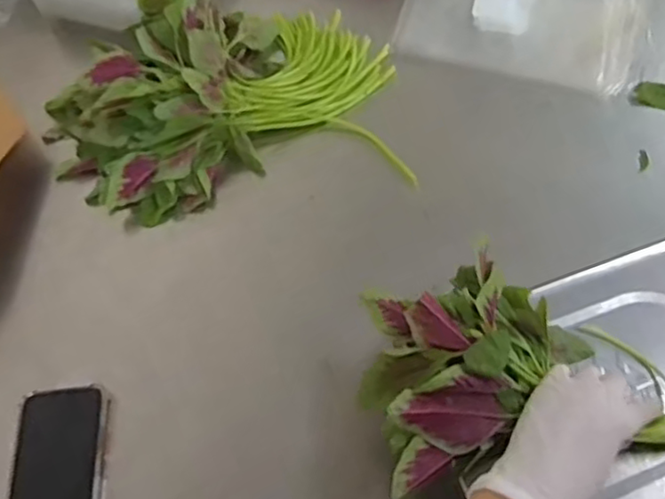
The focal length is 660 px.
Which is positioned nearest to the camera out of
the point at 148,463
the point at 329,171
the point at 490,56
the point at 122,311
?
the point at 148,463

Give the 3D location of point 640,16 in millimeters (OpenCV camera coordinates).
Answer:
(437, -331, 895)

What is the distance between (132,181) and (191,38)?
0.581ft

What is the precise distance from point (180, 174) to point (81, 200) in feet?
0.454

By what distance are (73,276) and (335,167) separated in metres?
0.315

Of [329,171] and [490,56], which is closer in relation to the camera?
[329,171]

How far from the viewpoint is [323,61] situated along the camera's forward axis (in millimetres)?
877

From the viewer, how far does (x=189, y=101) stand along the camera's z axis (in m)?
0.756

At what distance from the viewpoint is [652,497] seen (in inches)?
18.70

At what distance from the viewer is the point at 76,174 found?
32.46 inches

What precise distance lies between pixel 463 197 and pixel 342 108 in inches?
7.80

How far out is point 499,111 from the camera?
861 mm

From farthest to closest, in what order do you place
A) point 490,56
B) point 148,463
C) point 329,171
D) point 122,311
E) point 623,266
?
point 490,56
point 329,171
point 122,311
point 148,463
point 623,266

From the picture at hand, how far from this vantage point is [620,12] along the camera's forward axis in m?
0.895

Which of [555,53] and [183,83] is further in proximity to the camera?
[555,53]

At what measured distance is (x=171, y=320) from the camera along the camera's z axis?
0.717 m

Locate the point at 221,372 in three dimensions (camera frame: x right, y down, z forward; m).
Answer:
(-0.115, 0.130, 0.712)

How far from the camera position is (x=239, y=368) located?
2.363 ft

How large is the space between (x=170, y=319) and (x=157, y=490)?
17.1 centimetres

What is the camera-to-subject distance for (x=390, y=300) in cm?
57.5

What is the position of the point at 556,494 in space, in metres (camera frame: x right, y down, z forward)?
(0.144, 0.157, 0.405)

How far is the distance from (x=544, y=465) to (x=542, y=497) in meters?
0.023

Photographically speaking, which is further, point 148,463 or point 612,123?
point 612,123
